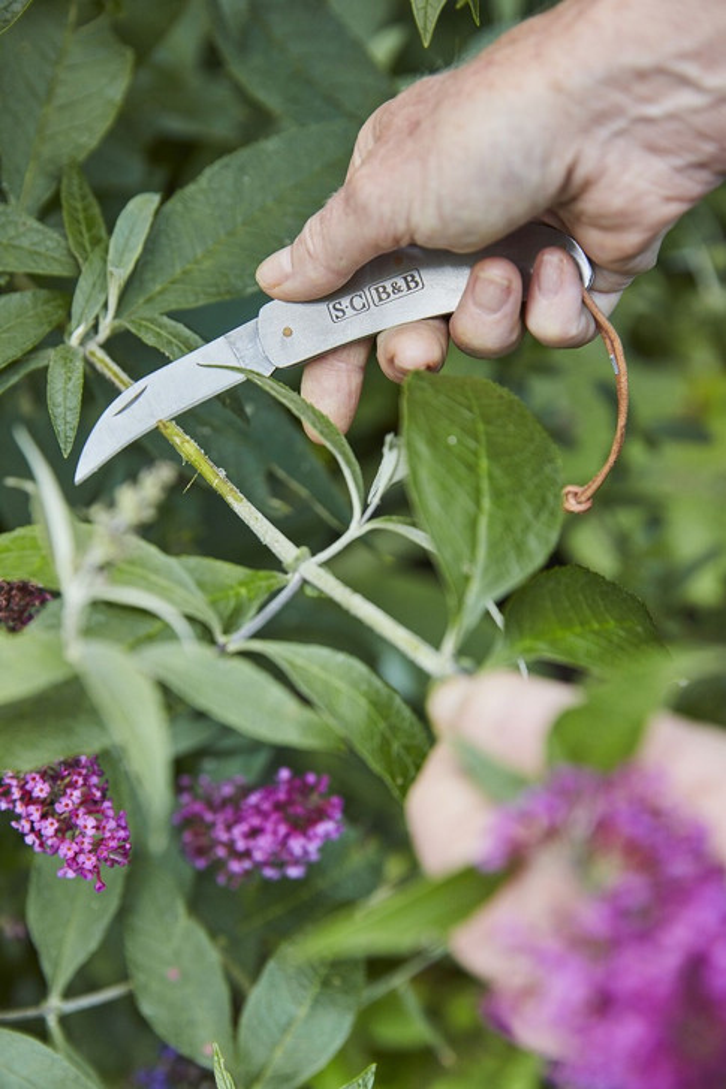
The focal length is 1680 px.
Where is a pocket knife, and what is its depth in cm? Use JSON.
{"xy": [313, 331], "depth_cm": 56.7}
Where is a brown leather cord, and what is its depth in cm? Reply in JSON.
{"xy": [620, 367], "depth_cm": 56.4}
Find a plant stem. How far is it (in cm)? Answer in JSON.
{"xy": [286, 545], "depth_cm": 51.4}
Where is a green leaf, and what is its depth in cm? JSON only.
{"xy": [479, 488], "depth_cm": 47.3}
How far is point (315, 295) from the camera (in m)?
0.561
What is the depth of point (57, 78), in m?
0.618
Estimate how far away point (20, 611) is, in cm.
51.7
